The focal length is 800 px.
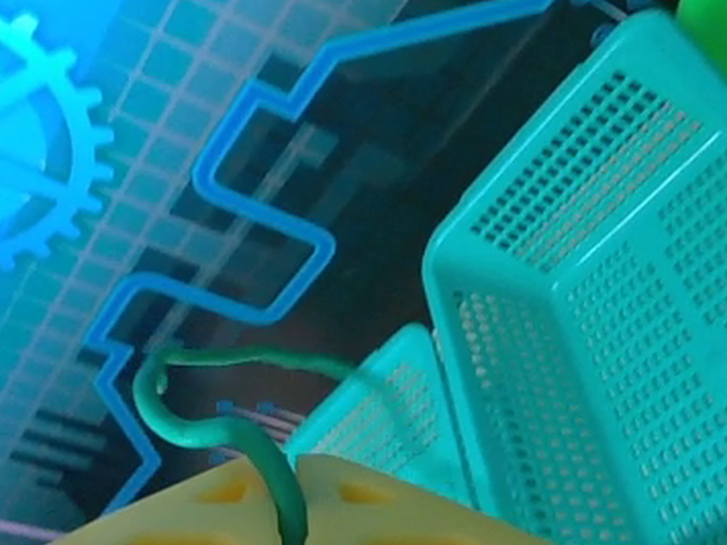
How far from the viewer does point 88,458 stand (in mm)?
893

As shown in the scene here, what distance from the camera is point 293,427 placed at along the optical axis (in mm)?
888

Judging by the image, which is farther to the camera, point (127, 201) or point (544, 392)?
point (127, 201)

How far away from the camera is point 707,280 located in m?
0.551

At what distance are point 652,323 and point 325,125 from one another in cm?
27.4

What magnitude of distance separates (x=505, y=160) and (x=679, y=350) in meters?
0.175

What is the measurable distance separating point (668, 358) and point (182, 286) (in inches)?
15.81

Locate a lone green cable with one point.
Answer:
(256, 446)

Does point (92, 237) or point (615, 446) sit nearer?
point (615, 446)

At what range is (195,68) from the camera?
56.3 cm

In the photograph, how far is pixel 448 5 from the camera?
55.4 cm

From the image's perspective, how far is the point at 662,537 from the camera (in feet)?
1.727

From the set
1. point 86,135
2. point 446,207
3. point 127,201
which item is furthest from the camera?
point 446,207

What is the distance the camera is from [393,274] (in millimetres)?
738

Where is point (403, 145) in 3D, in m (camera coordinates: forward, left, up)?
(0.636, -0.031, 0.101)

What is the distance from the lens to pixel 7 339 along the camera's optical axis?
74.3 centimetres

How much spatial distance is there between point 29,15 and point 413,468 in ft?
1.616

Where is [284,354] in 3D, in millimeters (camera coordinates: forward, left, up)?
(783, 77, -78)
